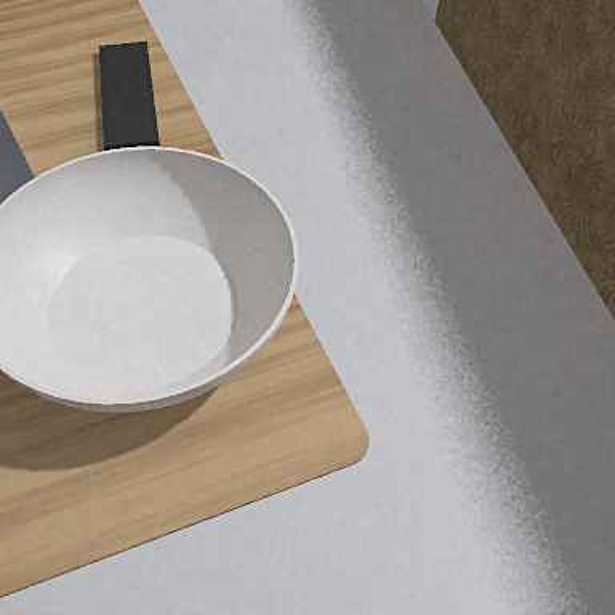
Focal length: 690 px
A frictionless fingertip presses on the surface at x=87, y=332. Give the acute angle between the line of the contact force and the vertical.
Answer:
0 deg.
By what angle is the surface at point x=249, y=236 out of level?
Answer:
49 deg.
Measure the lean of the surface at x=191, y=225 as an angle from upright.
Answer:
50 deg.
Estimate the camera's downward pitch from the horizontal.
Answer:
53 deg.
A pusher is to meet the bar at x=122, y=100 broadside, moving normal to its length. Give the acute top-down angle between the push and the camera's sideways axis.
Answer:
16 deg.
